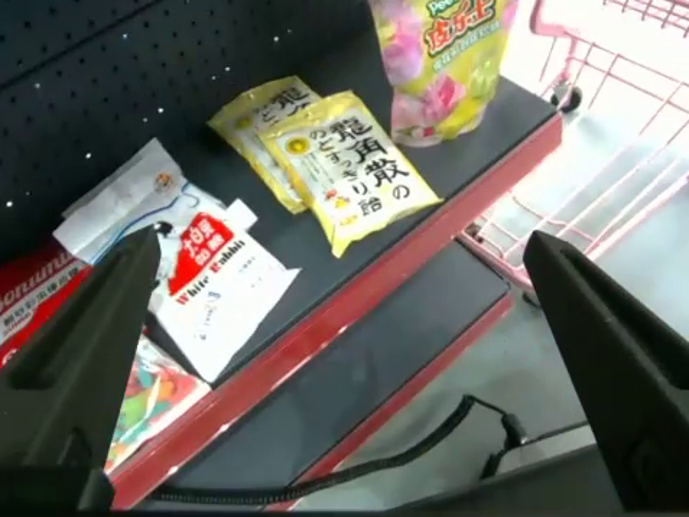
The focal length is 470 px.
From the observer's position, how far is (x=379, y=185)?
1.686 ft

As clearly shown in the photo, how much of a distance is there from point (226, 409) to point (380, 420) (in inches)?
18.09

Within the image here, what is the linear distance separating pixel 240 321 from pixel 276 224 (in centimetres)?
12.0

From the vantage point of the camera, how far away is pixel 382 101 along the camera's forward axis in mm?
595

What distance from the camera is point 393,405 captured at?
2.798ft

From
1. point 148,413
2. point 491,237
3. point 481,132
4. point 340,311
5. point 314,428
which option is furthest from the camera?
point 491,237

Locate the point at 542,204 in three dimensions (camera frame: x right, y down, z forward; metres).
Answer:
(0.431, -0.118, 1.086)

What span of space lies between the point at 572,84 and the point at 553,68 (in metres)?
0.075

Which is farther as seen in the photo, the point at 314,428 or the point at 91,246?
the point at 314,428

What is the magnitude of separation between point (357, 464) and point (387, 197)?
0.571 meters

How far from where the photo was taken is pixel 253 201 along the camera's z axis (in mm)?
532

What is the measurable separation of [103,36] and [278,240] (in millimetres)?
266

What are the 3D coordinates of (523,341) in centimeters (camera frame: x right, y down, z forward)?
(35.7, 16.8, 98.6)

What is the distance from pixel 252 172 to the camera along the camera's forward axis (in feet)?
1.818

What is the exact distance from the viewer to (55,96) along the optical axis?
1.501 feet

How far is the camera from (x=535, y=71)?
108.4cm

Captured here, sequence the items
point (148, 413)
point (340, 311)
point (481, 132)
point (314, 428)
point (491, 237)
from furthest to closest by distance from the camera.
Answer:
point (491, 237) → point (314, 428) → point (481, 132) → point (340, 311) → point (148, 413)

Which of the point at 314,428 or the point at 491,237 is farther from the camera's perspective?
the point at 491,237

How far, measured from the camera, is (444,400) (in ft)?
3.053

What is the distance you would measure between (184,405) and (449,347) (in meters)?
0.571

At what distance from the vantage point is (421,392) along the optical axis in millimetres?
937

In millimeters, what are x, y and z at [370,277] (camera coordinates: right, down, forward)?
(25, 21, 500)
